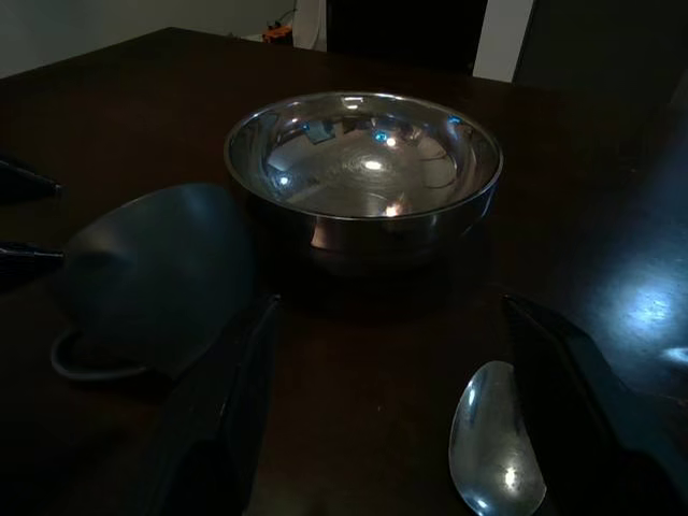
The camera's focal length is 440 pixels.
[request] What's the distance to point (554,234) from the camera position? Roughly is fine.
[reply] 12 inches.
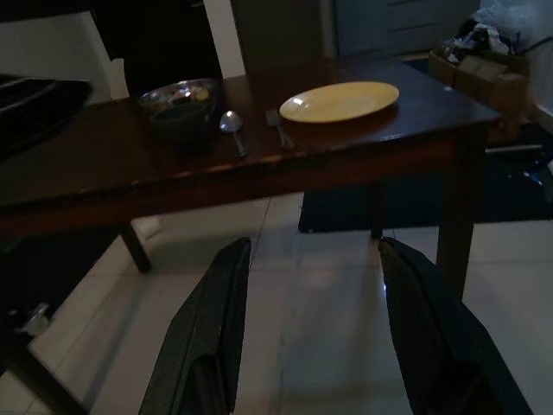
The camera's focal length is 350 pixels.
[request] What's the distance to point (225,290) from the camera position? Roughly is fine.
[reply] 3 inches.
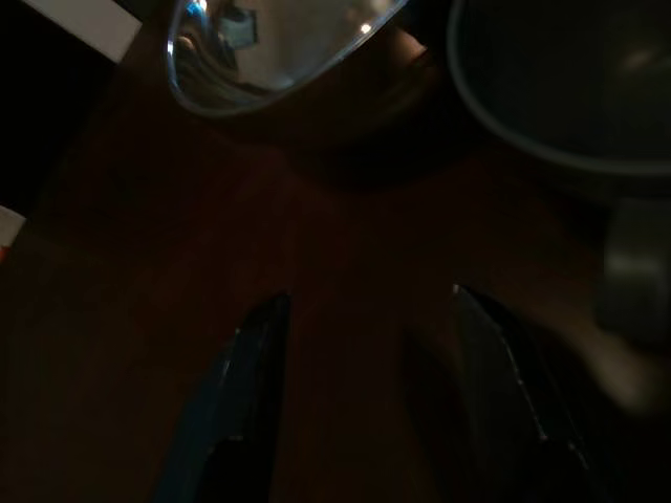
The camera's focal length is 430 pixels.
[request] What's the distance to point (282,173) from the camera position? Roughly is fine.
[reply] 9 inches.
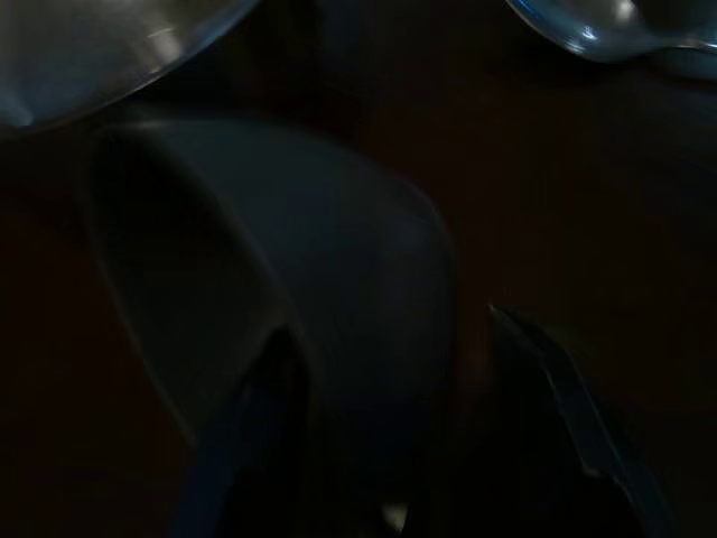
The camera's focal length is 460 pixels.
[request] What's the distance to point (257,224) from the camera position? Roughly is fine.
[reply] 3 inches.
